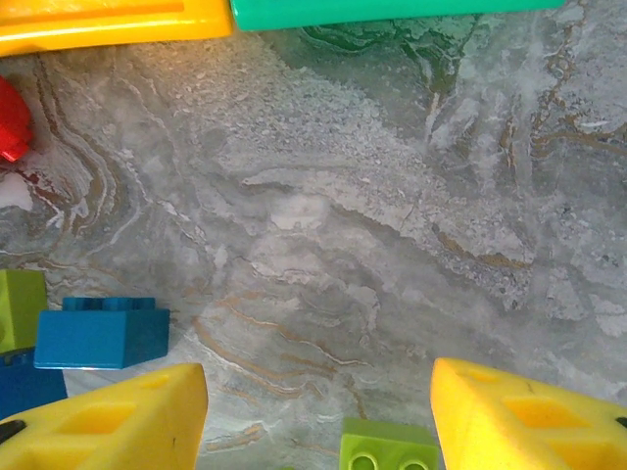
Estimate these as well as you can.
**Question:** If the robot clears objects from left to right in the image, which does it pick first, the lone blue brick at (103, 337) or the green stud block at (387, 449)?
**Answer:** the lone blue brick

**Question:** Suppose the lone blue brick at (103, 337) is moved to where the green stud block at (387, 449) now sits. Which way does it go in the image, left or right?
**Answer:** right

